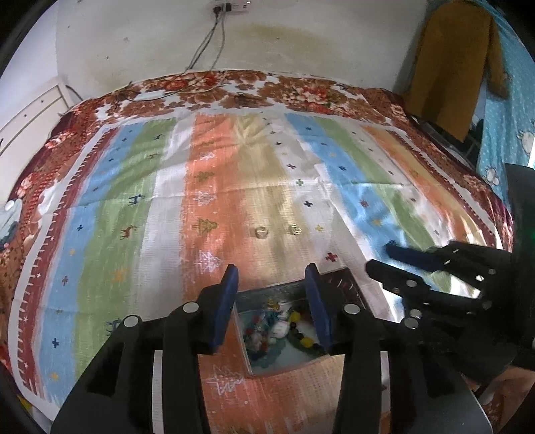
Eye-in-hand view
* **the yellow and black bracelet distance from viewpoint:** 8.2 inches
